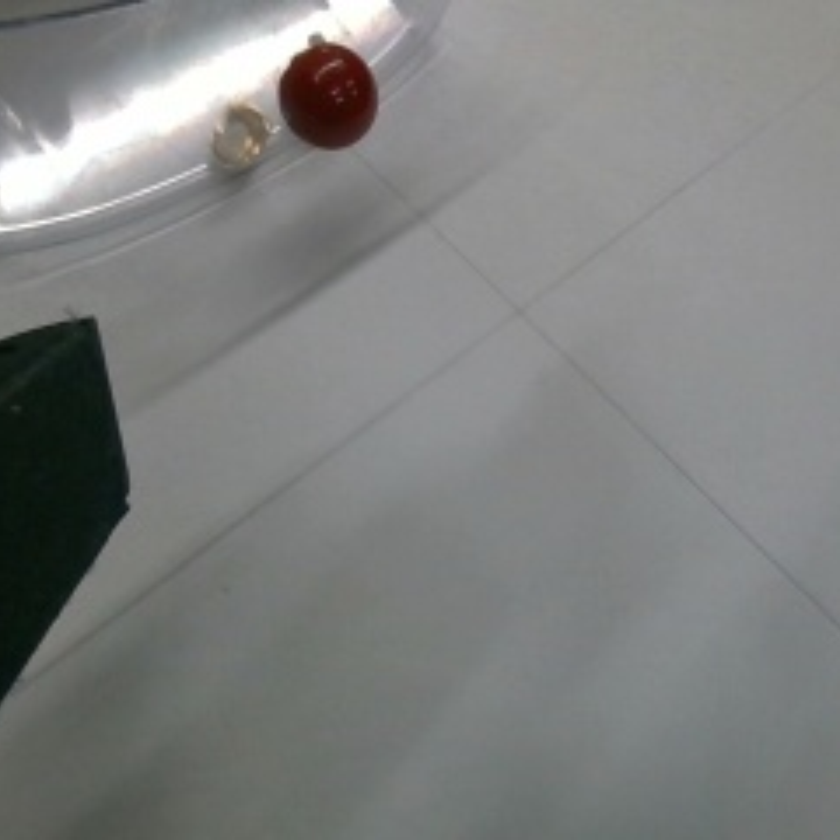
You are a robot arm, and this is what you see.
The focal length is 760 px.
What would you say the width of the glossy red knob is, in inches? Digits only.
0.6
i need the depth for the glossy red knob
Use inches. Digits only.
5.1
